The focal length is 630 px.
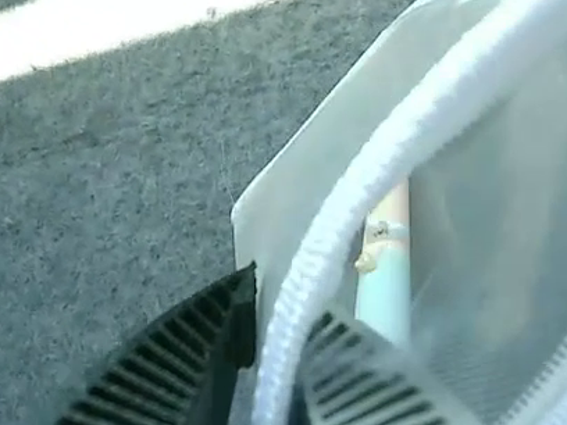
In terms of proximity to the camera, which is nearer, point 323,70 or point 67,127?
point 323,70

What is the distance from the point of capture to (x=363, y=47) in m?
0.288

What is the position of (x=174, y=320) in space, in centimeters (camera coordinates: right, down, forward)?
(-2.0, 1.9, 11.3)

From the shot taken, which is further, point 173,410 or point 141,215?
point 141,215

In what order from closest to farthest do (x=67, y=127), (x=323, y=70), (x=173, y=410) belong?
(x=173, y=410) < (x=323, y=70) < (x=67, y=127)

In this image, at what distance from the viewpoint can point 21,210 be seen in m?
0.326

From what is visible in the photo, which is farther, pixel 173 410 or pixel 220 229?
pixel 220 229

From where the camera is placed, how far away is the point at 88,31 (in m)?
0.327

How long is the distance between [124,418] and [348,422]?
0.102 feet

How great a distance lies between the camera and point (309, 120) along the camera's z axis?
0.938 ft

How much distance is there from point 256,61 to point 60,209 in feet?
0.408

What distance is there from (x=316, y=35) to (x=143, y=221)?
0.122 m

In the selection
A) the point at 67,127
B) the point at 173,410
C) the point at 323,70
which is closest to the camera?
the point at 173,410

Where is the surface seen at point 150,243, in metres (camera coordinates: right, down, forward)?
(-0.064, 0.015, 0.305)

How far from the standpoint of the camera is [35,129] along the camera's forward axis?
329mm

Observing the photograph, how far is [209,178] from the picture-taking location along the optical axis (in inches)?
11.83

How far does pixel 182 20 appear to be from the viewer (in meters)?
0.314

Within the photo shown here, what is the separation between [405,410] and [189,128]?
9.34 inches

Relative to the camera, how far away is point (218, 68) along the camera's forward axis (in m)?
0.306

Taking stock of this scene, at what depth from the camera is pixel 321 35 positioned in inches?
11.57

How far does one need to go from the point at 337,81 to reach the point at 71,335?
0.177 meters

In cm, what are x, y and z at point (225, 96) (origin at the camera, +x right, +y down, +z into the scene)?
(-2.8, -5.7, 30.3)

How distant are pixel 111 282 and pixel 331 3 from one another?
0.171m
